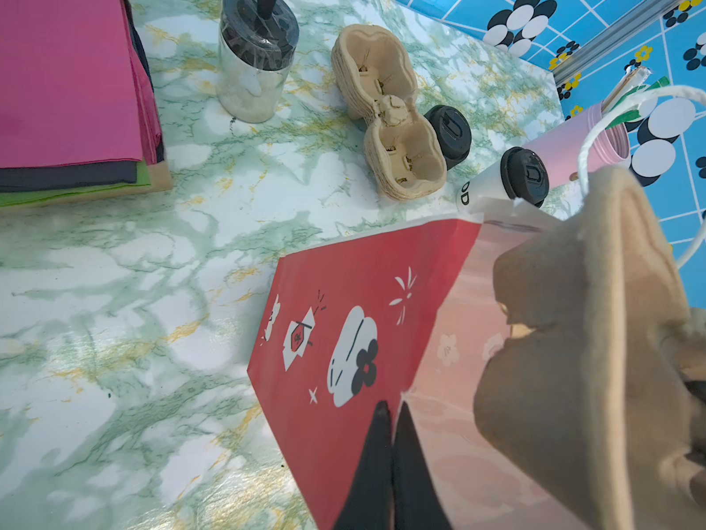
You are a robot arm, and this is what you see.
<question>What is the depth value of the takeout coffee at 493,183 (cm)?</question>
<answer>The depth is 39.5 centimetres.</answer>
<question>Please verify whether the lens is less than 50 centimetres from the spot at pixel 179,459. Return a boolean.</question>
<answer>true</answer>
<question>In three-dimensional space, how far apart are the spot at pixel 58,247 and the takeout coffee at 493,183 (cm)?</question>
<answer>~46.3 centimetres</answer>
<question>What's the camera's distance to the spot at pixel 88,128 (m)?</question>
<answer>0.244 metres, roughly.</answer>
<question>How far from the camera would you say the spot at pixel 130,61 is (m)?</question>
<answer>Roughly 0.268 metres from the viewpoint.</answer>
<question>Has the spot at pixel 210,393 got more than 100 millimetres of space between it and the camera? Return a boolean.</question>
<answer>true</answer>
